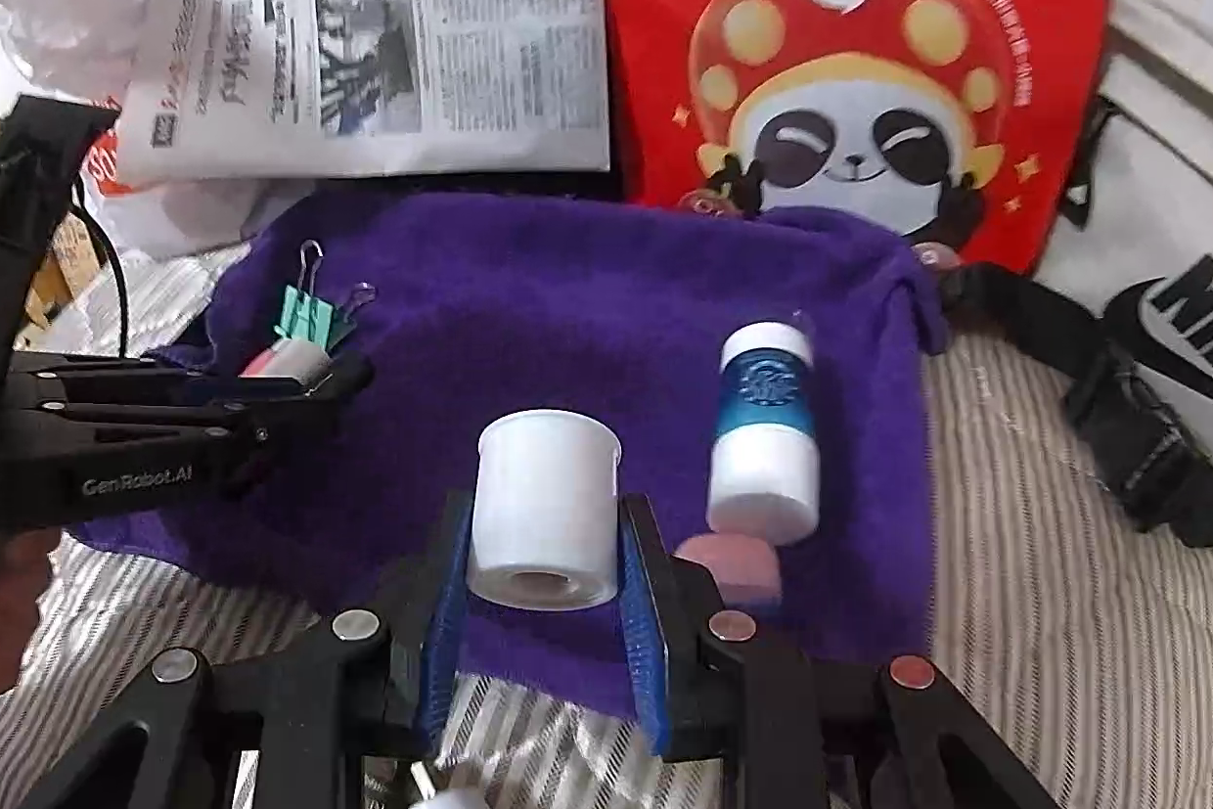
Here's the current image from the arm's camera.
Q1. With focus locked on the pink eraser, does the white cylindrical cap @ (547, 511) sit behind the focus or in front of the focus?
A1. in front of the focus

Q2. If the pink eraser and the white cylindrical cap @ (547, 511) were accidentally swapped, on which side of the white cylindrical cap @ (547, 511) would the pink eraser then be, right or left?
A2. left

Q3. Suppose the white cylindrical cap @ (547, 511) is centered in the frame; which way should the camera turn to center the pink eraser instead, left or right?
A3. right

Q4. Reading the image line by line, starting at the top like a page of text, which of the blue-and-white bottle @ (762, 432) or the pink eraser comes earlier?
A4. the blue-and-white bottle

Q5. In the OpenGL convention, where the camera looks down the negative z axis, which object has the more negative z value, the pink eraser or the white cylindrical cap @ (547, 511)?
A5. the pink eraser

